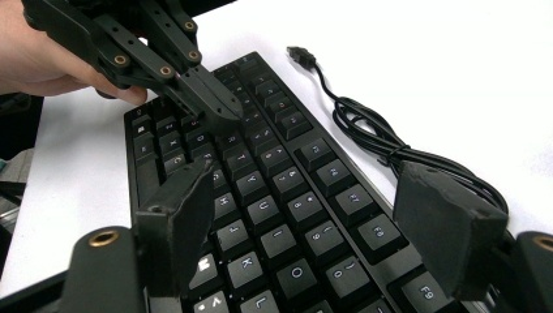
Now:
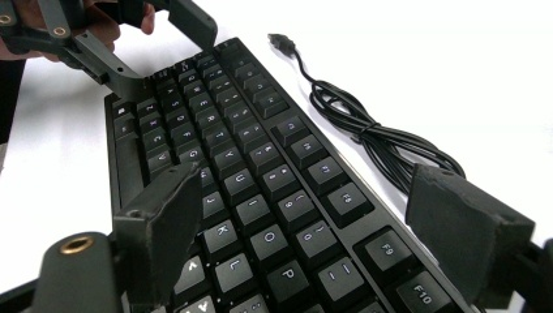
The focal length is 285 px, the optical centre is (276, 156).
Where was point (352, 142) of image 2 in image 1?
[379, 165]
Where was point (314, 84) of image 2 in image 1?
[337, 101]
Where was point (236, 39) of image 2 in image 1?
[255, 54]
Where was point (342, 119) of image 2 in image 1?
[368, 140]
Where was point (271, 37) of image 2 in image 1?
[291, 50]
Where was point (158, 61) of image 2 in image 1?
hidden
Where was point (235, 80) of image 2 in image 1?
[255, 98]
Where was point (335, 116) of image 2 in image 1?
[361, 137]
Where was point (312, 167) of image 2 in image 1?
[340, 195]
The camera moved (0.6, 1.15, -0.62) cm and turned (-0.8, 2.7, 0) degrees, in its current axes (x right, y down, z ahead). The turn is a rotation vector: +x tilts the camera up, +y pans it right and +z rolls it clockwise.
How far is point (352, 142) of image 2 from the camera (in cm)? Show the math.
Match in image 1: (379, 165)
Lens distortion: small
Corrected for the turn = (379, 165) rotated by (0.8, -2.7, 0) degrees = (364, 161)
Parallax in y = 161 - 142 = 19 px
Pixels from centre = 161 - 156 = 5 px
Depth = (focal length × move down - pixels from centre × move ahead) / parallax = (285 × 1.15 - 5 × (-0.62)) / 19 = (327.75 - (-3.1)) / 19 = 330.85 / 19 = 17.4 cm
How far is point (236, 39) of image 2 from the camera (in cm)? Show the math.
Match in image 1: (255, 54)
Lens distortion: small
Corrected for the turn = (255, 54) rotated by (0.8, -2.7, 0) degrees = (241, 49)
Parallax in y = 49 - 39 = 10 px
Pixels from centre = 49 - 156 = -107 px
Depth = (focal length × move down - pixels from centre × move ahead) / parallax = (285 × 1.15 - (-107) × (-0.62)) / 10 = (327.75 - 66.34) / 10 = 261.41 / 10 = 26.1 cm
